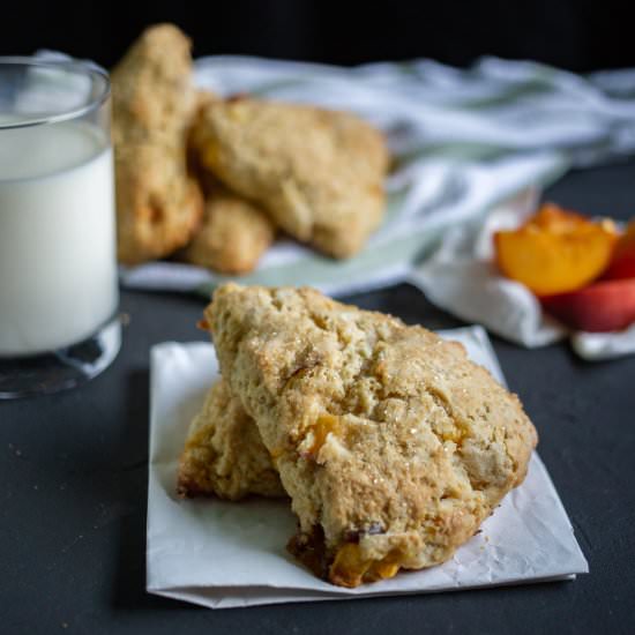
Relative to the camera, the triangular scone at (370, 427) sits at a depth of 0.503 meters.
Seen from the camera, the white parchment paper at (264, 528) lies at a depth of 0.517 meters.
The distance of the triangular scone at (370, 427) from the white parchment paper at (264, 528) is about 0.053 meters.
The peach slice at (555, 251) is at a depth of 0.659 meters.
